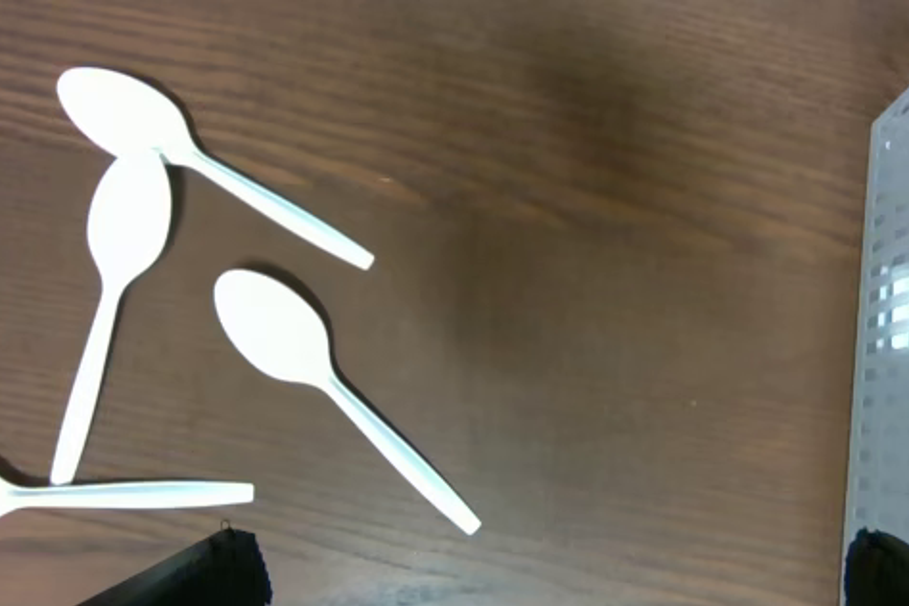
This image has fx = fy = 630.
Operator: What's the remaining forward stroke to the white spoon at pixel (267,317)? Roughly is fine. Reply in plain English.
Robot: That'd be 20 cm.
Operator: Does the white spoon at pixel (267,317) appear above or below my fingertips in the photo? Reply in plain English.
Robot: In the photo, the white spoon at pixel (267,317) is above the fingertips.
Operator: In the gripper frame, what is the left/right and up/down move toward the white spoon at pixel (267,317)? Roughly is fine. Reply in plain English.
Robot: The gripper should go 14 cm to the left and 5 cm down.
